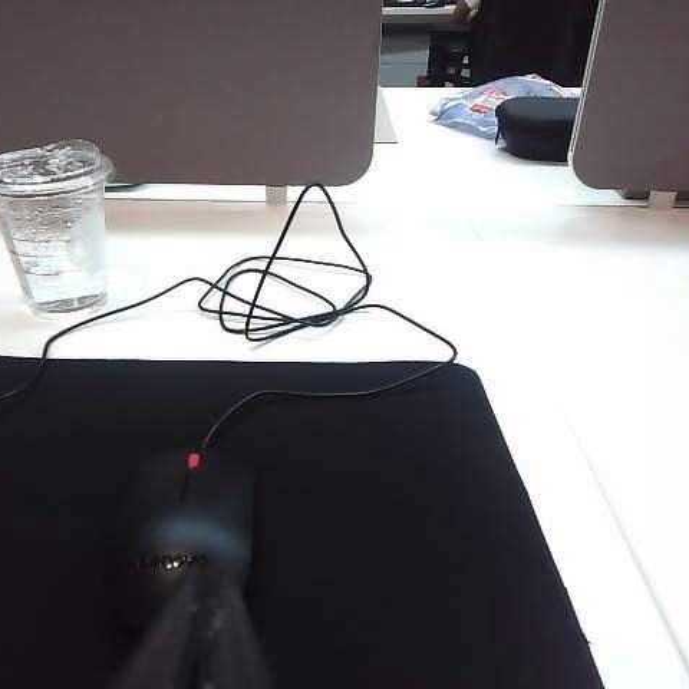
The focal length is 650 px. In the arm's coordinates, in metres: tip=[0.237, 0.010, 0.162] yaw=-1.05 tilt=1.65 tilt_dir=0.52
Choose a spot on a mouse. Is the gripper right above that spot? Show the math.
Mouse: at (183, 524)
Spot straight below the gripper: below the picture
Gap right in the picture ≈ -0.030 m
Gap up in the picture ≈ 0.130 m
Picture right, in the arm's axes = (cos(yaw), sin(yaw)) = (cos(-1.05), sin(-1.05)) = (0.498, -0.867)
Picture up, in the arm's axes = (-sin(yaw), cos(yaw)) = (0.867, 0.498)
Move = gap right * picture right + gap up * picture up = -0.030 * (0.498, -0.867) + 0.130 * (0.867, 0.498) = (0.098, 0.091) m
Goal = tip + move = (0.237, 0.010) + (0.098, 0.091) = (0.335, 0.101) m
Length of the move = sqrt(0.098^2 + 0.091^2) = 0.134 m
Lined up (within 0.02 m)? 0.134 >= 0.02, so no
